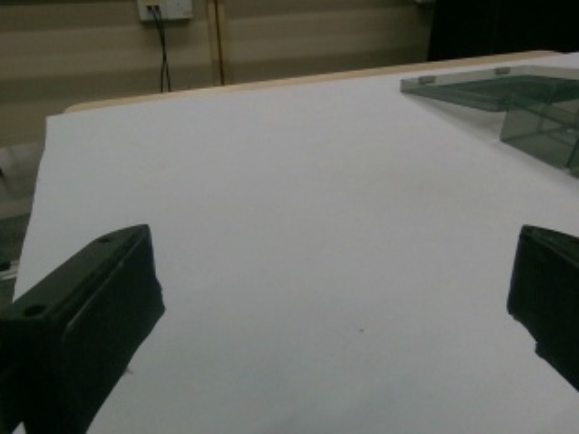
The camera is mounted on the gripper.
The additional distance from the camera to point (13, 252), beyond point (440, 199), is 32.3 in.
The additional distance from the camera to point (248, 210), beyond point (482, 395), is 3.8 in.
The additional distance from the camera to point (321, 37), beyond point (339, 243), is 52.3 in.
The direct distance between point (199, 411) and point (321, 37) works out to 63.6 in.
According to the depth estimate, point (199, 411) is 5.5 in from the camera.
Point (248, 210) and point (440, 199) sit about 4.8 in from each other.
